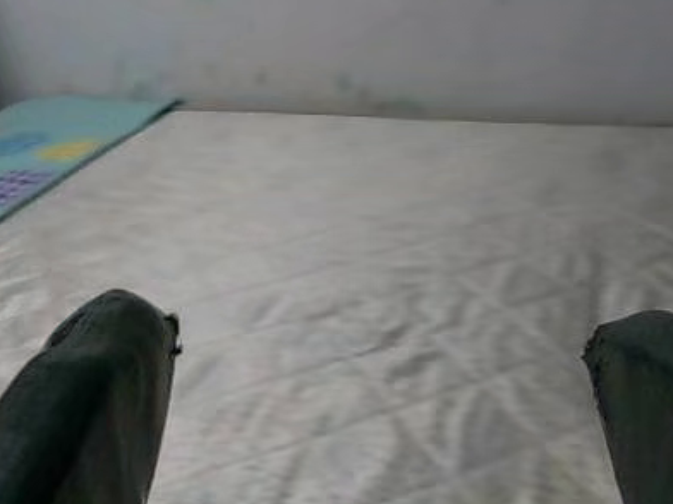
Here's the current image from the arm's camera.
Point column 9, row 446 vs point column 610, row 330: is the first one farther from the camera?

no

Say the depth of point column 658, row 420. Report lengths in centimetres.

It's about 8 centimeters away.

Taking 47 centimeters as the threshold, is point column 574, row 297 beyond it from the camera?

yes

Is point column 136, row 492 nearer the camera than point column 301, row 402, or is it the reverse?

Point column 136, row 492 is closer to the camera.

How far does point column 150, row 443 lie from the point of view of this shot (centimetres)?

9 centimeters from the camera.

